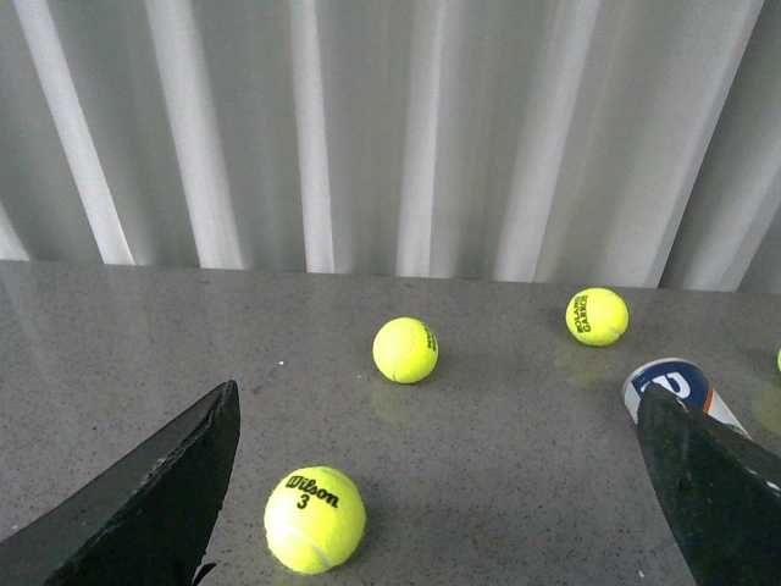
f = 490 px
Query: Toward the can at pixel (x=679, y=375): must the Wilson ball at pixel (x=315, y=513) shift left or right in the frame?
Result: right
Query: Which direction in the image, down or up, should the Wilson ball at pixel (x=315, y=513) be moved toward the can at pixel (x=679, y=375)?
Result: up
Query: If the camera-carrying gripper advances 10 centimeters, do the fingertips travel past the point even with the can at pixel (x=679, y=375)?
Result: nope
